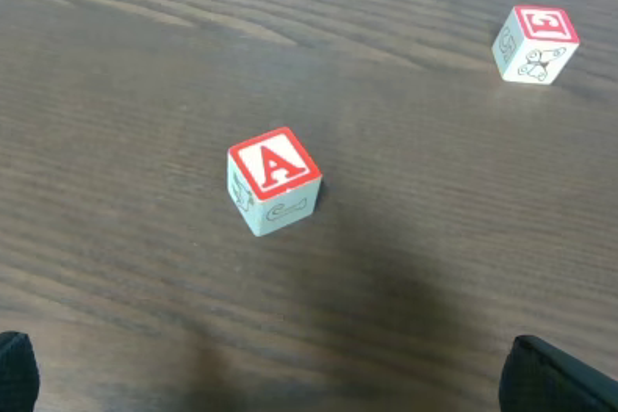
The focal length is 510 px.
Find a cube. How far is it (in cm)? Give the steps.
Pixel: (273, 173)
Endpoints: (255, 138), (292, 222)
Size in the image = √((292 - 255)² + (222 - 138)²) = 92 px
Real size ≈ 4.0 cm
Distance from the camera = focal length · real size / size in the image = 510 · 4.0 / 92 = 22.2 cm
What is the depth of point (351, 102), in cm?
27.4
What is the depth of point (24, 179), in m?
0.234
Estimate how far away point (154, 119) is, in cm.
25.8
